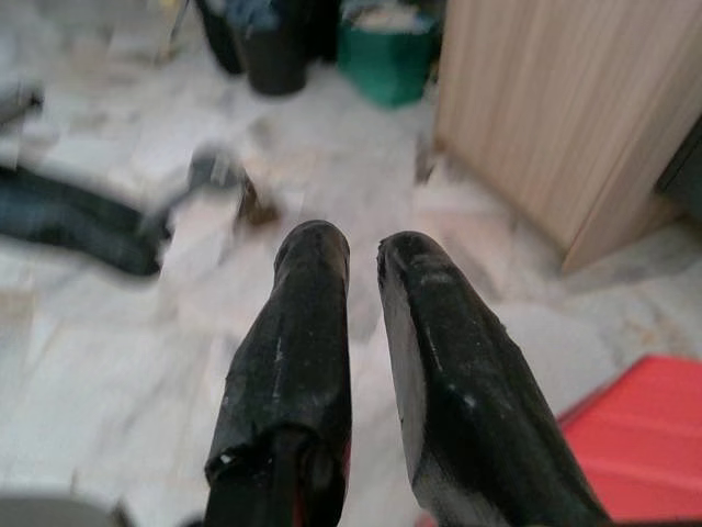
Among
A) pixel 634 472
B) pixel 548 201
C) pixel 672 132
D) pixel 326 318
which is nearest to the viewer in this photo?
pixel 326 318

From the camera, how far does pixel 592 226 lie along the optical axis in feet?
3.231

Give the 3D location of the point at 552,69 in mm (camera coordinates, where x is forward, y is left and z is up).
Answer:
(906, -417, 395)

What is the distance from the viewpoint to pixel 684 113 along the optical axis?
83.0cm

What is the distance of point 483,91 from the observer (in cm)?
111.6

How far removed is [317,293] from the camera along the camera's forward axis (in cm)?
6.7

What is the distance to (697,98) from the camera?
0.809m

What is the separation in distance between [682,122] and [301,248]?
103.9 centimetres

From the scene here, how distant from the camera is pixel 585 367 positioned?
955mm

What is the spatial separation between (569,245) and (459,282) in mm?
1094

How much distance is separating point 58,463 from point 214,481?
1047mm

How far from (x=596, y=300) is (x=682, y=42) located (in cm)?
58.2

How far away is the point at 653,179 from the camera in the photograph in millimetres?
957

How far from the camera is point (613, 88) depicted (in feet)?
2.638

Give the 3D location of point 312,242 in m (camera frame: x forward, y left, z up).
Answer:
(0.086, 0.007, 0.004)

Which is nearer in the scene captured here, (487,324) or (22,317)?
(487,324)

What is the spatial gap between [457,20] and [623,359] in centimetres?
89.2

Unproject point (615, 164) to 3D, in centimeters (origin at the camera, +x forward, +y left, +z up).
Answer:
(85.8, -51.9, 19.0)

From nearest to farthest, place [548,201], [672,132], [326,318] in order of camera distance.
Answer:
[326,318] < [672,132] < [548,201]

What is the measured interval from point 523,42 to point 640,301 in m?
0.662

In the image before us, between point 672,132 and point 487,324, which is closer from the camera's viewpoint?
point 487,324

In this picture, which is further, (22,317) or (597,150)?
(22,317)

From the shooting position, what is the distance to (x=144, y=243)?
0.195m
